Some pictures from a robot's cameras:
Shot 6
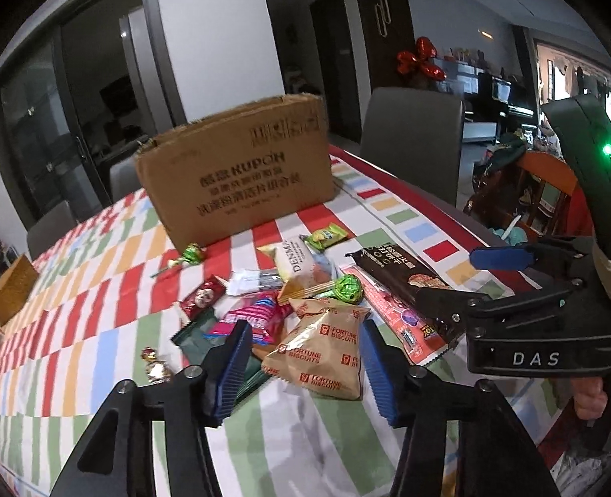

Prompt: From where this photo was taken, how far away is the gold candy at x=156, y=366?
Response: The camera is 16.5 cm from the gold candy at x=156, y=366.

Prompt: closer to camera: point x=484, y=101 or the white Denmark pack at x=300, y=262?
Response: I'd say the white Denmark pack at x=300, y=262.

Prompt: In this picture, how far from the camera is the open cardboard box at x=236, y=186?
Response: The open cardboard box at x=236, y=186 sits about 27.6 cm away.

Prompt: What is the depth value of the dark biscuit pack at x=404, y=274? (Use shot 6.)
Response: I'd say 19.1 cm.

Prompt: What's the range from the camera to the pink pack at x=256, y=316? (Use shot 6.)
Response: Maybe 17.2 cm.

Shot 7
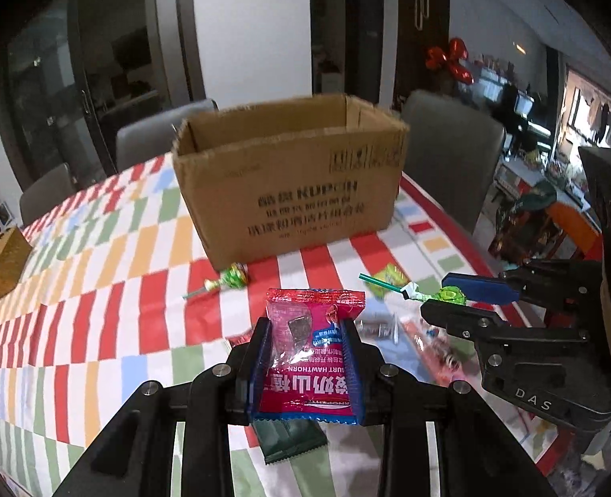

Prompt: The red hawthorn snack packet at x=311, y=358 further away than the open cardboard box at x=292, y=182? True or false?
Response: False.

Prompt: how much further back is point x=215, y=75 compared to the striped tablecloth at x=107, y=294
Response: Point x=215, y=75 is 73.4 cm farther back.

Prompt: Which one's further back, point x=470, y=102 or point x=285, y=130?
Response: Point x=470, y=102 is the more distant one.

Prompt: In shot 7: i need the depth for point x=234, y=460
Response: It's roughly 13.9 cm from the lens.

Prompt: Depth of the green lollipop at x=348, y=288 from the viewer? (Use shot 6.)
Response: Roughly 19.6 cm from the viewpoint.

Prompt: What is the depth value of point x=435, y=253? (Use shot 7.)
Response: 29.1 cm, roughly.

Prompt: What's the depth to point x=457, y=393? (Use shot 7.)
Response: 5.8 cm.

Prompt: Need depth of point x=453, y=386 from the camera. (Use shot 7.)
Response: 6.2 cm or so.

